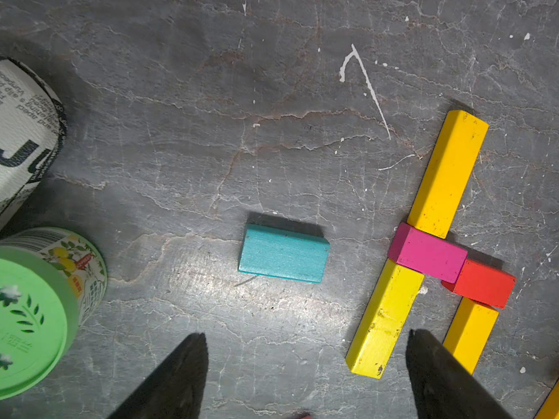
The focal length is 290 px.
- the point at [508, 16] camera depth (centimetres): 20.2
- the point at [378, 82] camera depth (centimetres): 19.9
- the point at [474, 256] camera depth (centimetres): 24.2
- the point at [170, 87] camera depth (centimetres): 18.3
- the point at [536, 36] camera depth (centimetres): 20.8
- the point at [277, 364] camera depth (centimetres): 23.4
